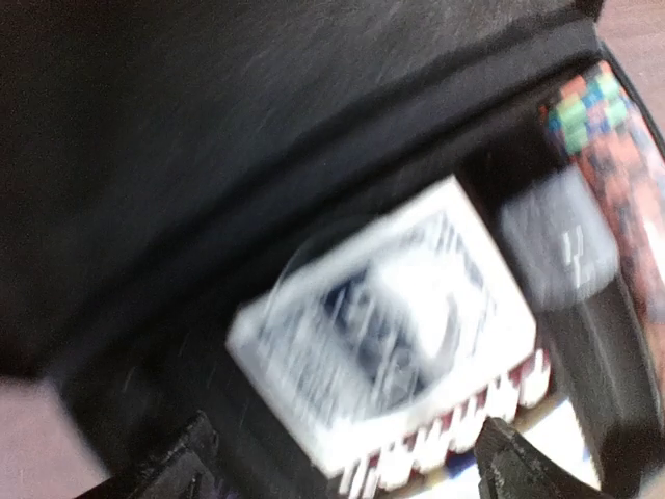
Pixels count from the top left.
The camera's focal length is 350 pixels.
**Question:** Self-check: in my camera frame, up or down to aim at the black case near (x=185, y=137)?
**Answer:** Move up in the image.

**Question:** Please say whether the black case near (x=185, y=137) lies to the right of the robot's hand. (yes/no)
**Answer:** No

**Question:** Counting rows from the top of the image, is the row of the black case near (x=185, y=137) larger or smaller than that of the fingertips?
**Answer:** The row number is smaller for the black case near (x=185, y=137).

